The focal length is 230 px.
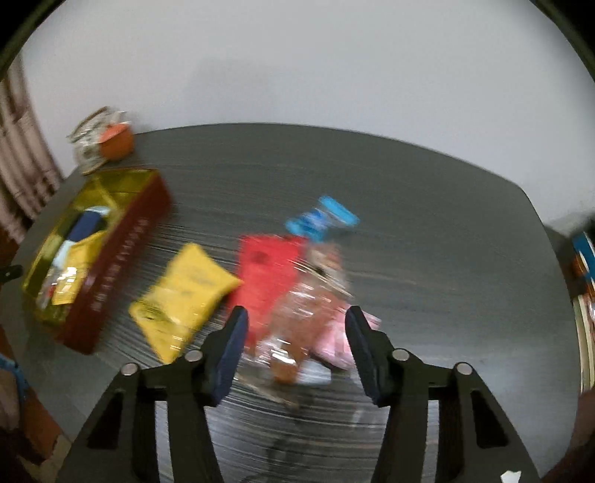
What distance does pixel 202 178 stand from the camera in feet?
0.98

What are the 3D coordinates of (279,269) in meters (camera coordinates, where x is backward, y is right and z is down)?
(-0.195, -0.014, 0.014)

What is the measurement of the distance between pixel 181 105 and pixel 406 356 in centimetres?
56.2

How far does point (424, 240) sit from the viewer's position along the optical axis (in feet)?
0.77

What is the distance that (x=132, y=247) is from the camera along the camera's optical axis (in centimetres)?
21.1

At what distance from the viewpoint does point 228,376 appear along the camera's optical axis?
0.251 ft

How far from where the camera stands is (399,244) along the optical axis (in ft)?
0.76

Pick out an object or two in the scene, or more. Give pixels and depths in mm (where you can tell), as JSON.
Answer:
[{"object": "tin", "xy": [119, 255], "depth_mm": 192}, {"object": "clear packet", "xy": [312, 307]}, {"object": "yellow packet", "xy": [186, 294], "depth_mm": 175}]

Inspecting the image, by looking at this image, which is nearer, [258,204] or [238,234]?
[238,234]

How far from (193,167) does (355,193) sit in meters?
0.25

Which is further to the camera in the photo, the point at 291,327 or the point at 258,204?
the point at 258,204

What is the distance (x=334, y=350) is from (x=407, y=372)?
0.08 m

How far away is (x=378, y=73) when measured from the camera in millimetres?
280

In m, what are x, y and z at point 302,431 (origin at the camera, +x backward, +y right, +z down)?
(-0.131, 0.005, 0.131)

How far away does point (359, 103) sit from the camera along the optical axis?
0.34 meters

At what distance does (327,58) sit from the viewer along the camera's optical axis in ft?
0.92

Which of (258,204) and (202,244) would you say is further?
(258,204)

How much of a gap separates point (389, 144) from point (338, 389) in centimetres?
39.5
